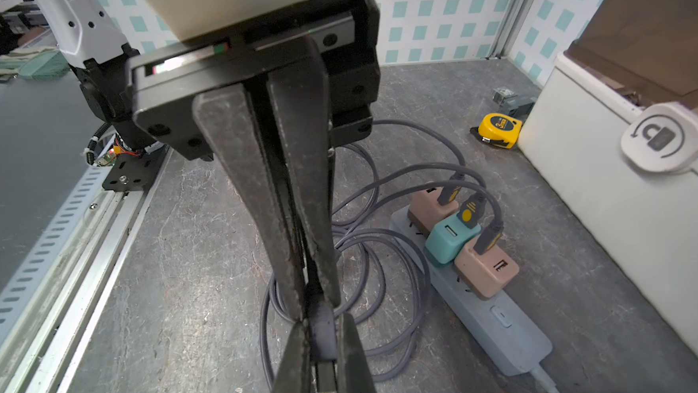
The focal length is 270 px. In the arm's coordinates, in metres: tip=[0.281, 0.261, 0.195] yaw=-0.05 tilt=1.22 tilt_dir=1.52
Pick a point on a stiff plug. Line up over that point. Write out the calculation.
Stiff plug: at (321, 343)
Where the gripper would land: (318, 343)
Error right in the picture ≈ 0.001 m
Error up in the picture ≈ -0.002 m
Picture right, in the arm's axes = (cos(yaw), sin(yaw)) = (cos(-0.05), sin(-0.05)) = (0.999, -0.050)
Picture up, in the arm's axes = (-sin(yaw), cos(yaw)) = (0.050, 0.999)
Move = error right × picture right + error up × picture up = 0.001 × (0.999, -0.050) + (-0.002) × (0.050, 0.999) = (0.001, -0.002) m
New position = tip + move = (0.281, 0.261) + (0.001, -0.002) = (0.282, 0.259) m
Length of the move = √(0.001² + (-0.002)²) = 0.002 m
Lined up to begin with (within 0.02 m)? 0.002 < 0.02, so yes
